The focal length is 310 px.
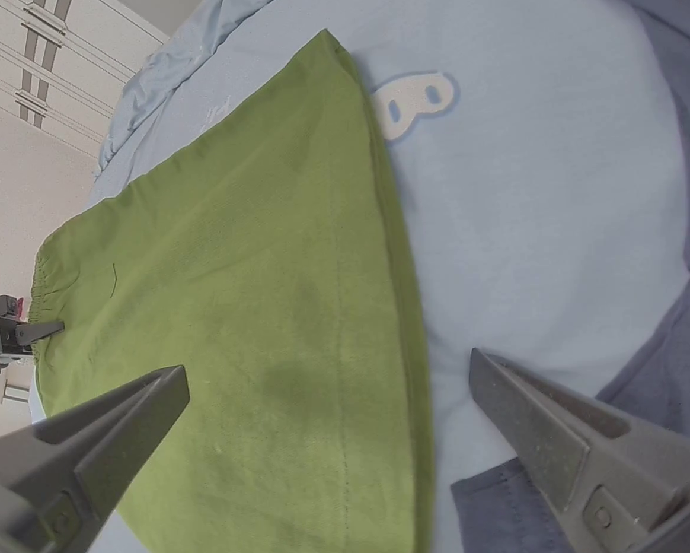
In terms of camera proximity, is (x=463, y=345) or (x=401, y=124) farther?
(x=401, y=124)

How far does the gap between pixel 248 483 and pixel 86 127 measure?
7.621 ft

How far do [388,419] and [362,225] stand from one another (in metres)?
0.066

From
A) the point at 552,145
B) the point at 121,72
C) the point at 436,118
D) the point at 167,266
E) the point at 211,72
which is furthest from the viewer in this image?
the point at 121,72

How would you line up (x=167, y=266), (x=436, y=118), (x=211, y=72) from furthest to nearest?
(x=211, y=72), (x=167, y=266), (x=436, y=118)

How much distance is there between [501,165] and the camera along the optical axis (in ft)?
0.301

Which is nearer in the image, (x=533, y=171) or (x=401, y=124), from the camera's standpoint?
(x=533, y=171)

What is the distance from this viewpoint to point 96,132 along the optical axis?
4.844 feet

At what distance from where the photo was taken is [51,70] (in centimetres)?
93.3

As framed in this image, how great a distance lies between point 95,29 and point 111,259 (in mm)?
1341

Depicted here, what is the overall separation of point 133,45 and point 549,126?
1536 millimetres

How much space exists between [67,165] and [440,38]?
2815 millimetres

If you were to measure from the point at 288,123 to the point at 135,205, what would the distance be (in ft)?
0.660

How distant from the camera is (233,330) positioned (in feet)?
0.419

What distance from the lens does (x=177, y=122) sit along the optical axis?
0.364m

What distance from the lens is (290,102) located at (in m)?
0.153

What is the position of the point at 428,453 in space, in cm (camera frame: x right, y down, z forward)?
(2.4, 5.1, 8.4)

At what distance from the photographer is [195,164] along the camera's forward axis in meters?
0.203

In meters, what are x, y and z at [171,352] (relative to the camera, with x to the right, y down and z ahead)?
(-0.087, 0.041, 0.143)

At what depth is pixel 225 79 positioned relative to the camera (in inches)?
11.59

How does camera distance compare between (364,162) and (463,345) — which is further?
(364,162)

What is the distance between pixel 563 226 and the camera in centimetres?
7.7

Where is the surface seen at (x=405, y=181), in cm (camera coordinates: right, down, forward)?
(2.4, -3.6, 11.4)
